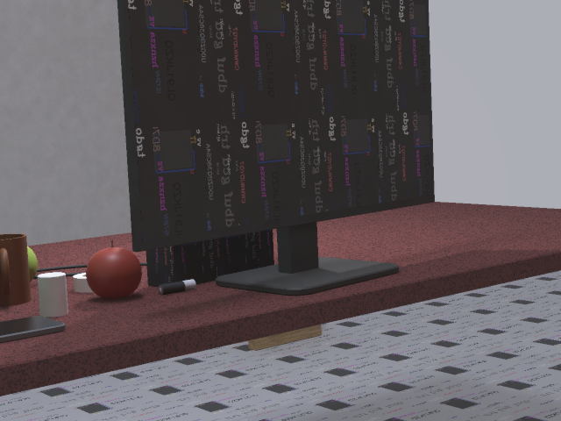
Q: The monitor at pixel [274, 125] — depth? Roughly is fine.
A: 1.3 metres.
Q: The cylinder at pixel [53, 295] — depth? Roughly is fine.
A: 1.2 metres.
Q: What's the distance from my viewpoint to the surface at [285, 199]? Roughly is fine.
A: 1.3 metres.
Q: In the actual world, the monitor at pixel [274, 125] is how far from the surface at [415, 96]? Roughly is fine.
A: 0.3 metres.
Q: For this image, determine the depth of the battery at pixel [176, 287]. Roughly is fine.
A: 1.3 metres.
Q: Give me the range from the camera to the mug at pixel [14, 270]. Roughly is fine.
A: 1.3 metres.
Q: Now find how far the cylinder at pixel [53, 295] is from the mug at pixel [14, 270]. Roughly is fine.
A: 0.1 metres.
